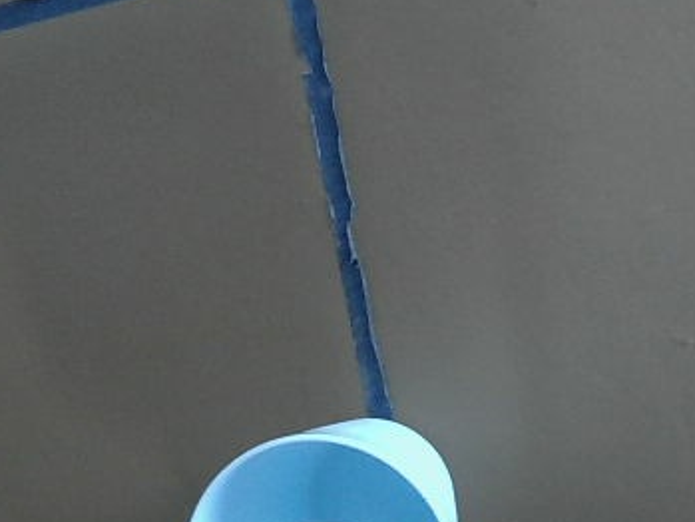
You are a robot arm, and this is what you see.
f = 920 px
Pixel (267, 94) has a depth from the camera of 0.334 m.
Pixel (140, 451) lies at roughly 0.347 m from the camera.
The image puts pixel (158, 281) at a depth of 0.344 m.
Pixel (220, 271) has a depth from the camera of 0.339 m.
